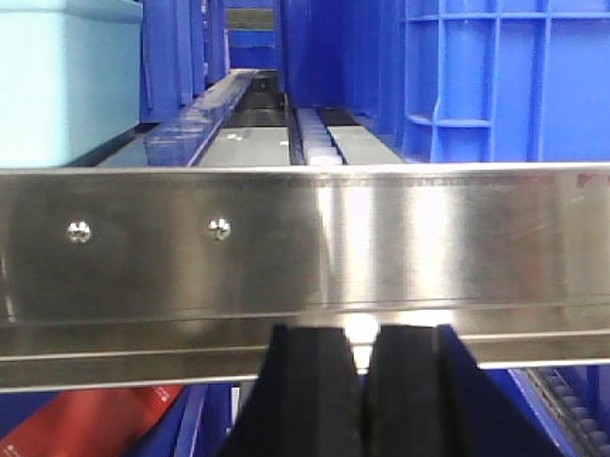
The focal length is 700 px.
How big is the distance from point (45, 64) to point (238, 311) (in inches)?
7.18

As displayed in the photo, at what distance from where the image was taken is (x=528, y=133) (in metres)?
0.367

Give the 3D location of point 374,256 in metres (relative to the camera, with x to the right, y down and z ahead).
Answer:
(0.031, 0.013, 0.315)

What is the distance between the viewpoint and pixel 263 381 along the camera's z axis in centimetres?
10.0

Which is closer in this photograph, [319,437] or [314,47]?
[319,437]

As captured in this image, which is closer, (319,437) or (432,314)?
(319,437)

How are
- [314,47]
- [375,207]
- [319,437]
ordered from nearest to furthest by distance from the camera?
[319,437] → [375,207] → [314,47]

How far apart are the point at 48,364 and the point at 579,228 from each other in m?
0.247

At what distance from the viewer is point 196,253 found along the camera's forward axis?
1.024 feet

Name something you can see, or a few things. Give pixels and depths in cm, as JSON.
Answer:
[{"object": "turquoise bin", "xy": [4, 21], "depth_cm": 37.8}, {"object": "large ribbed blue bin", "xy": [585, 10], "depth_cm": 34.7}, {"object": "rail", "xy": [360, 258], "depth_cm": 31.5}]

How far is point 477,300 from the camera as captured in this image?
0.325 meters

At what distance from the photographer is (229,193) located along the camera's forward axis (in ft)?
0.997

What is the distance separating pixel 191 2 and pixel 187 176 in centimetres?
44.7

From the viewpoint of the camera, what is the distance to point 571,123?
367 millimetres

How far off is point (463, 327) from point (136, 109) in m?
0.371

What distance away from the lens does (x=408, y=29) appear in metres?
0.397

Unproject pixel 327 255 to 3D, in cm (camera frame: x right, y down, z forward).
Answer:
(1.0, 1.2, 31.4)

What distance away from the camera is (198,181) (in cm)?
30.2
